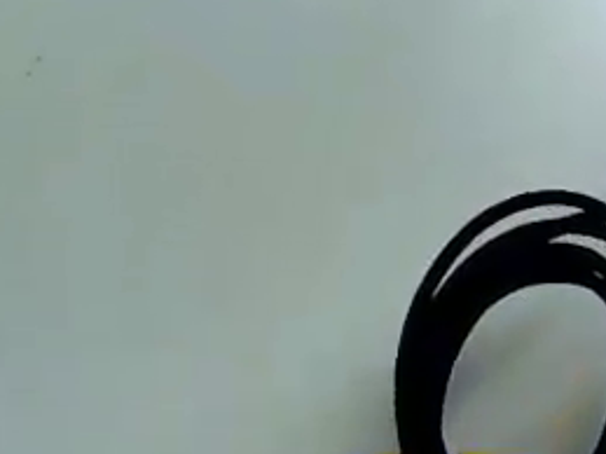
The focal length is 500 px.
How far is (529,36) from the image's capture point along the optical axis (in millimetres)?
286

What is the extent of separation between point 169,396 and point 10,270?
73 mm

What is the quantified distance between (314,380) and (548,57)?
25.3 cm

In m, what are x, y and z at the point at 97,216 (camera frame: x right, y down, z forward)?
(-0.076, -0.004, 0.168)

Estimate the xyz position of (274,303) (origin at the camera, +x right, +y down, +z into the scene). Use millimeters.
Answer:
(-10, 25, 162)

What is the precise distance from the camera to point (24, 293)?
0.149 meters

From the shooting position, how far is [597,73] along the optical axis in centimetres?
28.1

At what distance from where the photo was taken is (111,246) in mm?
163

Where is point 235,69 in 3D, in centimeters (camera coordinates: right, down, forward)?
(-3.3, -7.1, 21.7)

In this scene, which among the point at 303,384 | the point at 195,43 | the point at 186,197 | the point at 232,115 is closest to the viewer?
the point at 303,384

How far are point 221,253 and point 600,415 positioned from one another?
15.5cm

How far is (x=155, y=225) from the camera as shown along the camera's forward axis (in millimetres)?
170

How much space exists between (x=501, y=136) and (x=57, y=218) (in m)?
0.201

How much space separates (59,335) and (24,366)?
1.6cm

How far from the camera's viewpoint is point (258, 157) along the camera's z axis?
19.3 centimetres

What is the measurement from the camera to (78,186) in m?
0.174

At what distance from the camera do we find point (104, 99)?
0.197 meters

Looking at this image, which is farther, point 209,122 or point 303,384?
point 209,122

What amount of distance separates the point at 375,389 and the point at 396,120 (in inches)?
4.78

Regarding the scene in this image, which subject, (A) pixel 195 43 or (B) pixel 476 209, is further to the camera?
(A) pixel 195 43

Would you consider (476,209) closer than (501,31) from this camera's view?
Yes

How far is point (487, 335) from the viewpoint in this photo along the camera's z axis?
166mm

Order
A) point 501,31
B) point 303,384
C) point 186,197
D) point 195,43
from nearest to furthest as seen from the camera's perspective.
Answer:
point 303,384, point 186,197, point 195,43, point 501,31
